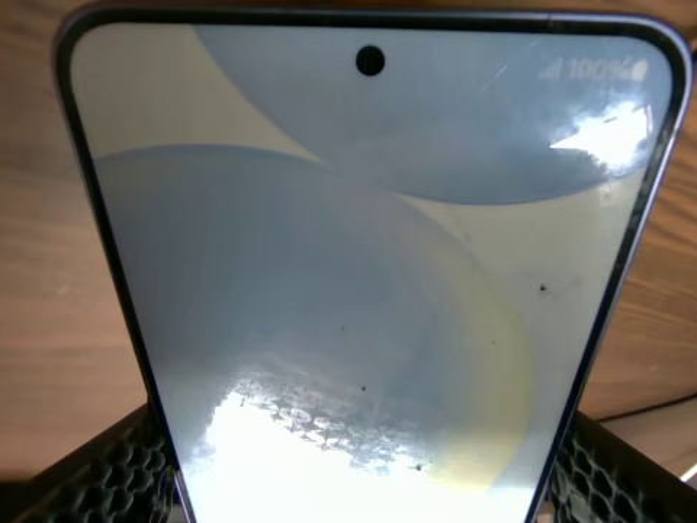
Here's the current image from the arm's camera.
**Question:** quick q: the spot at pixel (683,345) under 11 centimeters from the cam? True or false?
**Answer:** False.

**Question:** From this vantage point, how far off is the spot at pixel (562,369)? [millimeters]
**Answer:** I'd estimate 77 millimeters.

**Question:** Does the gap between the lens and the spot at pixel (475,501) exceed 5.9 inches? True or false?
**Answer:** False.

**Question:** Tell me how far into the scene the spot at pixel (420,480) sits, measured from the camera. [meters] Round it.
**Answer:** It's roughly 0.09 meters from the lens.

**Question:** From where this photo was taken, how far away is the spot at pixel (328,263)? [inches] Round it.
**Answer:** Roughly 3 inches.

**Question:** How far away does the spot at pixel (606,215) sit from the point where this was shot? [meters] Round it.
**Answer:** Approximately 0.06 meters.

